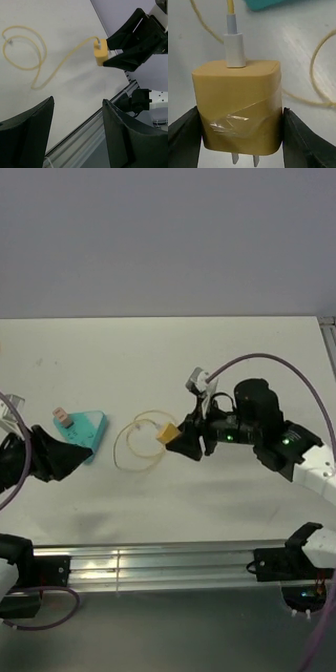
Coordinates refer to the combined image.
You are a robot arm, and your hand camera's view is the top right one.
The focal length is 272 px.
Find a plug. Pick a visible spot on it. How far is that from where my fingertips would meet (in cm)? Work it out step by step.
Where the fingertips would meet: pixel (241, 115), depth ≈ 14.9 cm
Plug: pixel (238, 104), depth ≈ 12.6 cm
Forward = object depth − fingertip depth = 12.6 − 14.9 = -2.3 cm
Right of the fingertips ≈ -0.1 cm
Down from the fingertips ≈ -0.8 cm
Straight-line distance = √(forward² + right² + down²) = √((-2.3)² + (-0.1)² + (-0.8)²) = 2.4 cm
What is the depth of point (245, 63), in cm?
13.8
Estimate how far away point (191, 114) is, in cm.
13.1
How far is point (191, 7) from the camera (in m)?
0.443
